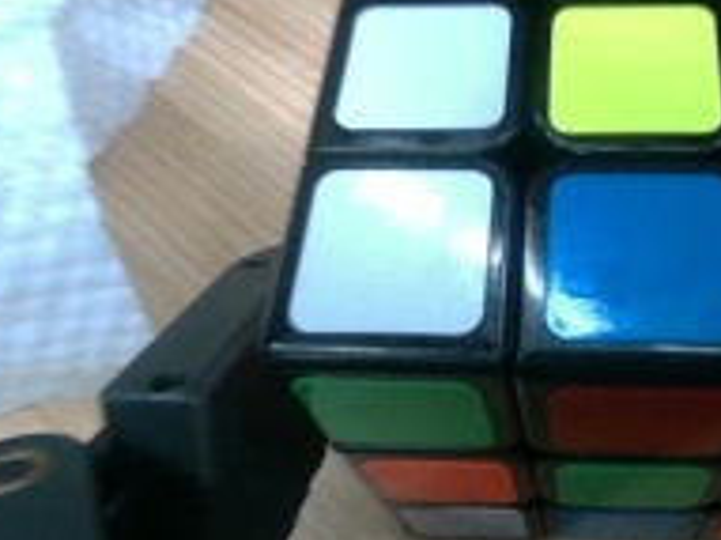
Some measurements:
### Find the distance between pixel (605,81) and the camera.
Roughly 6.1 centimetres

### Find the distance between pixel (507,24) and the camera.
Roughly 6.6 centimetres

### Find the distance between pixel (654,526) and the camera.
Roughly 9.2 centimetres

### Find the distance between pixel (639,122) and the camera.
Roughly 5.9 centimetres

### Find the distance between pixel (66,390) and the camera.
Roughly 12.6 centimetres

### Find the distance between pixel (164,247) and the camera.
Roughly 14.0 centimetres

